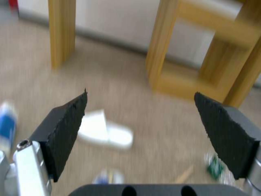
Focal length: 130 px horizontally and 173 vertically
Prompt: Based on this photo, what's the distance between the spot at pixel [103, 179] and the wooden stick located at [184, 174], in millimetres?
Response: The distance is about 336 millimetres.

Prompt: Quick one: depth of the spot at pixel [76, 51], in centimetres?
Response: That's 106.1 centimetres.

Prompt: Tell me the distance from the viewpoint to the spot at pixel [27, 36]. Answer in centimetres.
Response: About 101.6 centimetres from the camera.

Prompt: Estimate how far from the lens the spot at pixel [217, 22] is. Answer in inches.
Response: The camera is 29.9 inches from the spot at pixel [217, 22].

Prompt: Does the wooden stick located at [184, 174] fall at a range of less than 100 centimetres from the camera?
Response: Yes

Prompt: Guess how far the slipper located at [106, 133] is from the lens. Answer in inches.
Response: Looks like 21.5 inches.

